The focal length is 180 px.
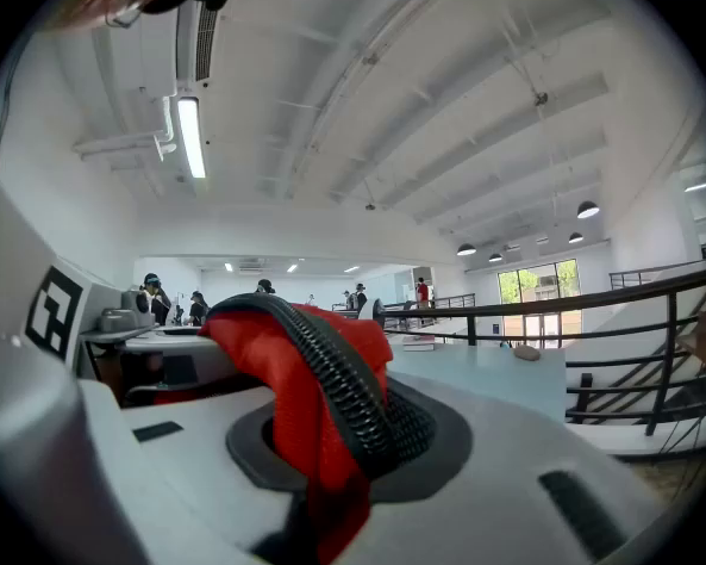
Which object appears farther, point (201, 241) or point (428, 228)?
point (428, 228)

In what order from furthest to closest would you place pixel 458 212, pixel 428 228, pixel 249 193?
1. pixel 428 228
2. pixel 458 212
3. pixel 249 193

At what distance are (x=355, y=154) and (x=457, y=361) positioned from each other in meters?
3.42

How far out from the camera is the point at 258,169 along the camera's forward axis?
8.690 ft

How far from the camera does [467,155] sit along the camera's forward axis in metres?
2.76

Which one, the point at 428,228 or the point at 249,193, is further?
the point at 428,228

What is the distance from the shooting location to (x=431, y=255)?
6044mm

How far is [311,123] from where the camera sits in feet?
6.32

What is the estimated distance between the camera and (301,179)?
9.529ft

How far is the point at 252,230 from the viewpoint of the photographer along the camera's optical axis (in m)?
3.21

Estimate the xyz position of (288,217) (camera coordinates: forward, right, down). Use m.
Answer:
(3.587, -1.367, -1.387)

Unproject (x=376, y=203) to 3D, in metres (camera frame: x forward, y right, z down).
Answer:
(4.588, 0.643, -2.130)

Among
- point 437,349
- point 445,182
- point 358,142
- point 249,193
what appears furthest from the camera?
point 445,182

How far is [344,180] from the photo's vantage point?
356.1 cm

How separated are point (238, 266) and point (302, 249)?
5009mm

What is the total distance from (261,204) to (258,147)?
4.230 ft

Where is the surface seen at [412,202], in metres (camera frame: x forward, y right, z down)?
(4.740, 1.695, -2.285)

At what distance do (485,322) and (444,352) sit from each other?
27.452 ft

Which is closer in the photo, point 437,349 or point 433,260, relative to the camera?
point 437,349

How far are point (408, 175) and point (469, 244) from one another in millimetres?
2364

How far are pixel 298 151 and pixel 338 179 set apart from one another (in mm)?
1300

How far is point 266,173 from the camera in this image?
277.7 cm

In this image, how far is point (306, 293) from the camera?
8332 mm
